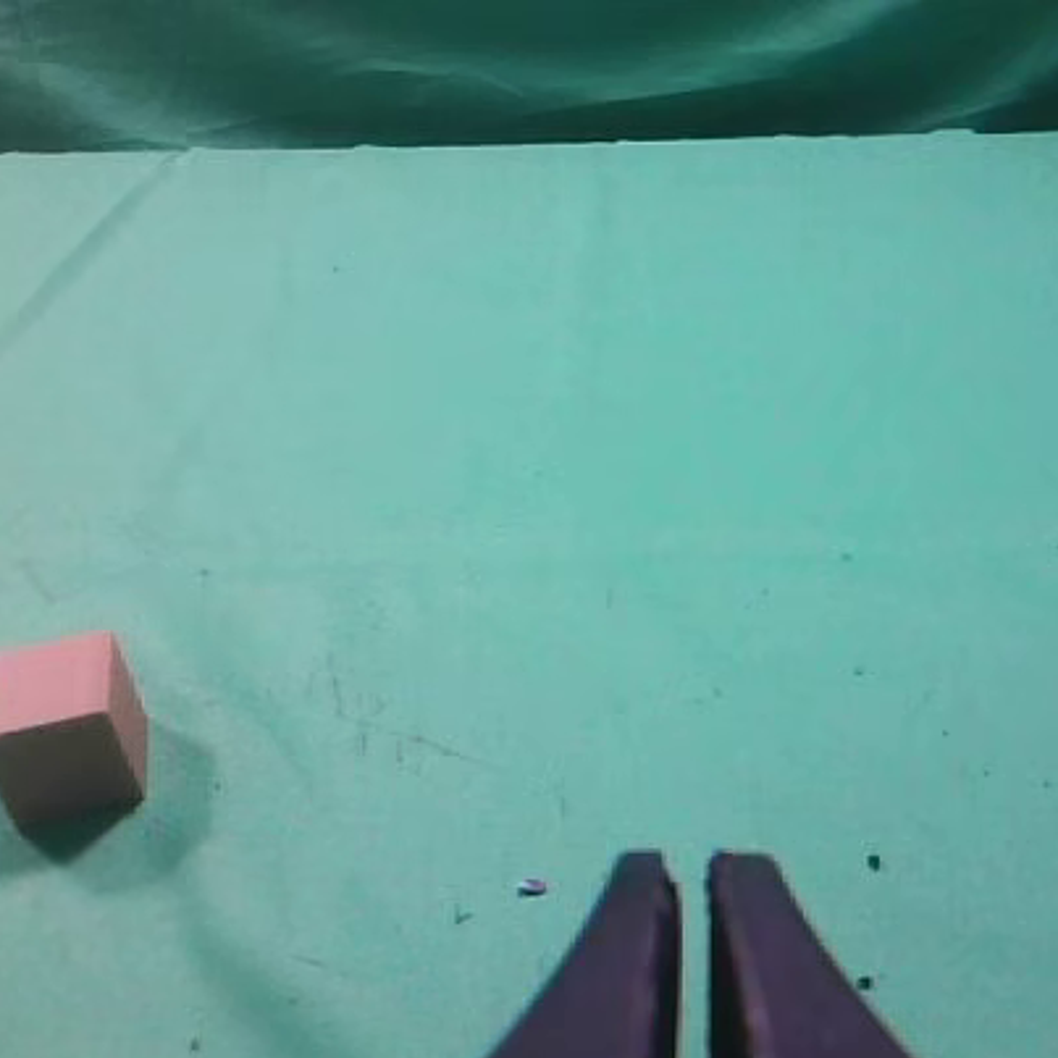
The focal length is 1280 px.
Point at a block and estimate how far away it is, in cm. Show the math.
Position in the image: (56, 715)
Opposite edges: (40, 644), (77, 816)
Size in the image = √((77 − 40)² + (816 − 644)²) = 176 px
Physical size ≈ 4.2 cm
Distance from the camera = focal length × physical size / size in the image = 1280 × 4.2 / 176 = 30.5 cm
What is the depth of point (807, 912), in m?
0.278
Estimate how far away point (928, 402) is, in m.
0.447
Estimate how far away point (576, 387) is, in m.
0.466
